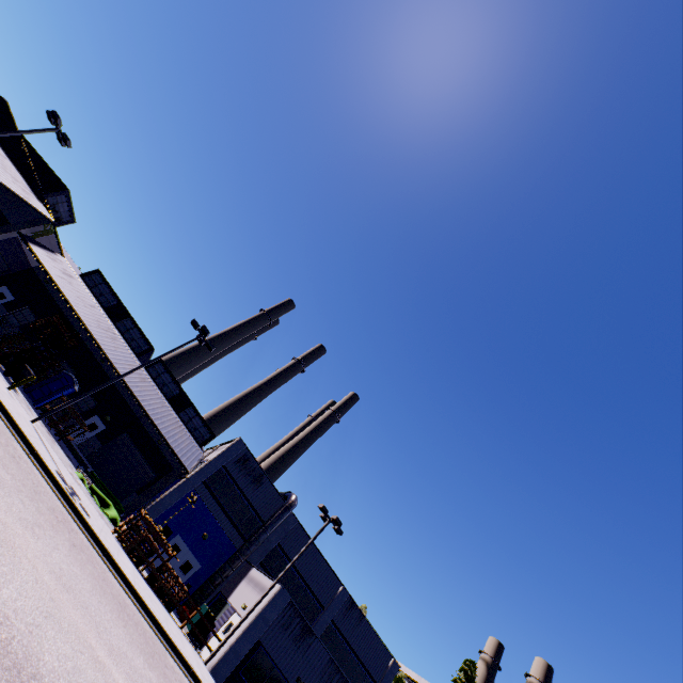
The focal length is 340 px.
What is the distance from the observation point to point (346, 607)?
29.9m

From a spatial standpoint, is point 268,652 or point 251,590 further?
point 251,590

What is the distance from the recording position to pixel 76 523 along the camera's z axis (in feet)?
44.1

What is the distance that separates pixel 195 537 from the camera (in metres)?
26.1

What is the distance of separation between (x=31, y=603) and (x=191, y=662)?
41.9ft

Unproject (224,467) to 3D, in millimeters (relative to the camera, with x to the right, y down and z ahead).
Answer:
(-9790, 10594, 28609)

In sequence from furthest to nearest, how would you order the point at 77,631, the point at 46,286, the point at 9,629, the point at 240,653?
the point at 46,286 > the point at 240,653 > the point at 77,631 > the point at 9,629

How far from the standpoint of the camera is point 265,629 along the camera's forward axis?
19484mm

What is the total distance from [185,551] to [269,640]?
383 inches

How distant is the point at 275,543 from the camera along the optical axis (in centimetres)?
2855

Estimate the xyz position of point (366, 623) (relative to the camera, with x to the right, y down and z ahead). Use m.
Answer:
(2.23, 25.11, 30.38)

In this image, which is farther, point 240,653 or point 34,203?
point 34,203

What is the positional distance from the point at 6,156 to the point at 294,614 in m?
41.5

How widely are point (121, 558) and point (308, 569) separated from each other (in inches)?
724

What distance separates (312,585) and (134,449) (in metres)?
20.2

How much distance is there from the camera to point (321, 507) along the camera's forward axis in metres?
23.4

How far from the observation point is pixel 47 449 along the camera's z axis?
54.0ft

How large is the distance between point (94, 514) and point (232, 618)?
11.2 meters

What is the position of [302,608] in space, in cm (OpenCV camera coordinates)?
(-323, 2215, 2830)

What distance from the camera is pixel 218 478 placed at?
2823 centimetres

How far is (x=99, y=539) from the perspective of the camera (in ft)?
45.8

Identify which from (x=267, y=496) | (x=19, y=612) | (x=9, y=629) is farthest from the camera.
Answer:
(x=267, y=496)

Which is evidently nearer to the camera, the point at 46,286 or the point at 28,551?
the point at 28,551
